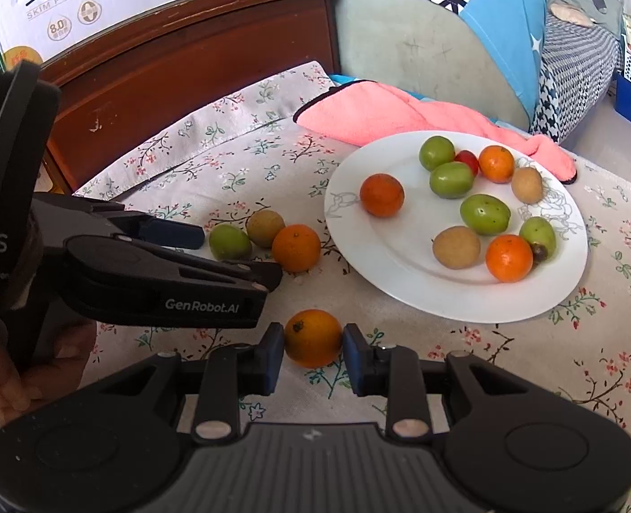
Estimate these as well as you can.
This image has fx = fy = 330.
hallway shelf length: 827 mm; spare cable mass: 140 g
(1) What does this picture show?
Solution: Black grippers are working over a flowery cloth, with one holding an orange fruit near a white plate of small green, orange, brown and red fruits.
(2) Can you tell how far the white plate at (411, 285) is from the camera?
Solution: 7.4 inches
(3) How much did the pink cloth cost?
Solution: Can't tell from the photo.
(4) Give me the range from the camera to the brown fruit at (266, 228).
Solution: 8.9 inches
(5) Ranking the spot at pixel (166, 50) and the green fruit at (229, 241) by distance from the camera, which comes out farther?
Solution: The spot at pixel (166, 50)
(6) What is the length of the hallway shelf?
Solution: 827 mm
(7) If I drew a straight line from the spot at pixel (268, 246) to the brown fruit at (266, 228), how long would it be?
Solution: 0.5 inches
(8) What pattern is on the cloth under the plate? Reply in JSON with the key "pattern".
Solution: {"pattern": "floral"}
